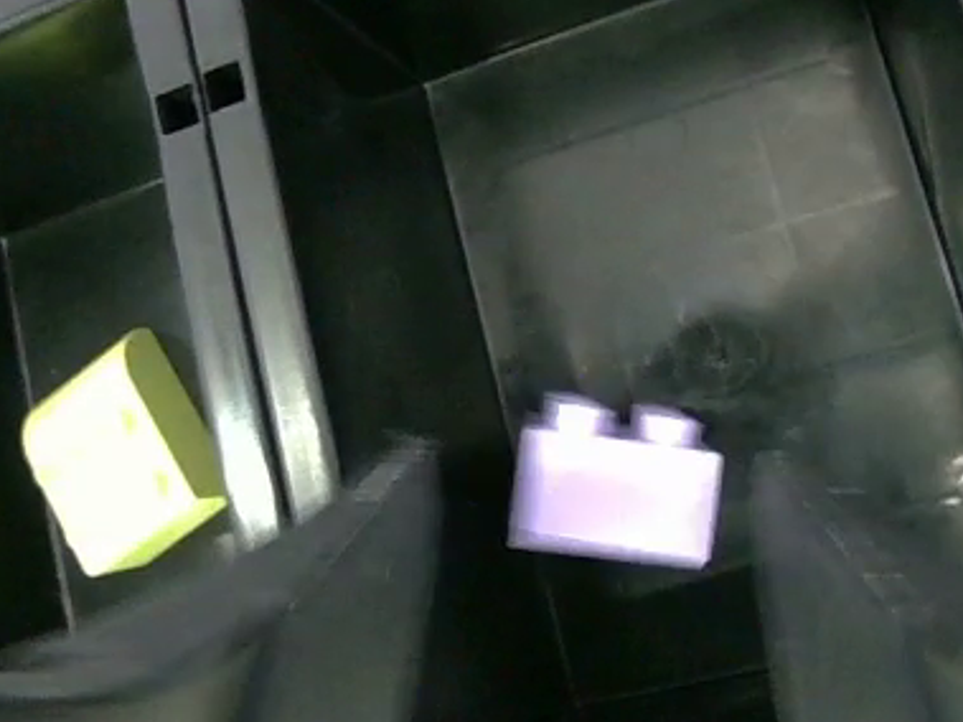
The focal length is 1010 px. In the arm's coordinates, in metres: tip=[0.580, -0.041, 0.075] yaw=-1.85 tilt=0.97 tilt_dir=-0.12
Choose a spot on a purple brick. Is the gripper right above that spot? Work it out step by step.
Purple brick: at (603, 491)
Going straight down, the gripper lands at: (629, 467)
Error right in the picture ≈ -0.004 m
Error up in the picture ≈ -0.004 m
Picture right, in the arm's axes = (cos(yaw), sin(yaw)) = (cos(-1.85), sin(-1.85)) = (-0.276, -0.961)
Picture up, in the arm's axes = (-sin(yaw), cos(yaw)) = (0.961, -0.276)
Move = error right · picture right + error up · picture up = -0.004 · (-0.276, -0.961) + (-0.004) · (0.961, -0.276) = (-0.003, 0.005) m
New position = tip + move = (0.580, -0.041) + (-0.003, 0.005) = (0.577, -0.036) m
Length of the move = √((-0.003)² + 0.005²) = 0.006 m
Lined up (within 0.02 m)? 0.006 < 0.02, so yes
